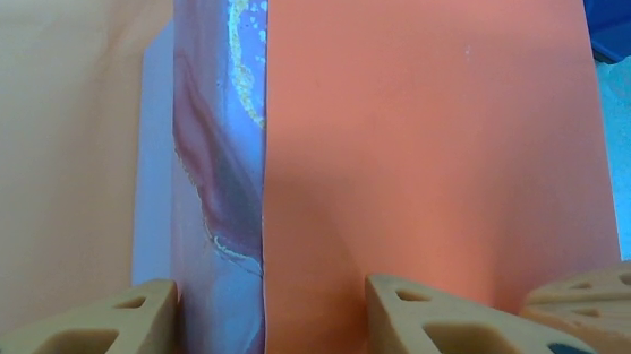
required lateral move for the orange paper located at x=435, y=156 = right
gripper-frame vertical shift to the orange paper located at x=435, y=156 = 2.1 centimeters up
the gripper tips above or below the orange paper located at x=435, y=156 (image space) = below
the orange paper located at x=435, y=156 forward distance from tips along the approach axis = 2.3 centimeters
